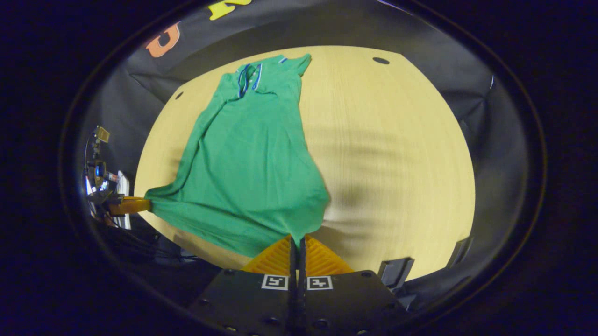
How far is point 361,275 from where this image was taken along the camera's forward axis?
61 millimetres

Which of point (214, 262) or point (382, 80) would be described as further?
point (382, 80)

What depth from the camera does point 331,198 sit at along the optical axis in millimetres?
207

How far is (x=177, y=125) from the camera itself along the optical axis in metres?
0.351

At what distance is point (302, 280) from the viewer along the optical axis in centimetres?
6.5

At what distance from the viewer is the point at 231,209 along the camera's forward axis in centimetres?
22.3

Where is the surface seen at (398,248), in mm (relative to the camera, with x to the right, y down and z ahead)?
(152, 133, 163)

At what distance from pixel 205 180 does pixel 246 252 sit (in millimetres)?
168

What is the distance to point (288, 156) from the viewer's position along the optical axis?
23.3cm

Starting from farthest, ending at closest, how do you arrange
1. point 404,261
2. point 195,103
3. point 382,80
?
1. point 195,103
2. point 382,80
3. point 404,261

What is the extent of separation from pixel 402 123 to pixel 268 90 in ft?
0.967

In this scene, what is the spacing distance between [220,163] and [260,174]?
0.093 meters

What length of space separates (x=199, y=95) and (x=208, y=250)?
1.776ft

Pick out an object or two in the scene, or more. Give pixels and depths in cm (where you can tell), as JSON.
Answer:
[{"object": "shirt", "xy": [248, 168], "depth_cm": 24.0}, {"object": "dark bracket", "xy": [395, 273]}]

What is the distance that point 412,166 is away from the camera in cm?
19.3

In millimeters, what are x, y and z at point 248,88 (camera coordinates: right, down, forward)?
(-130, -241, 310)

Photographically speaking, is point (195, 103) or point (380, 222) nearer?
point (380, 222)

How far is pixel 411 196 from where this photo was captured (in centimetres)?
18.2
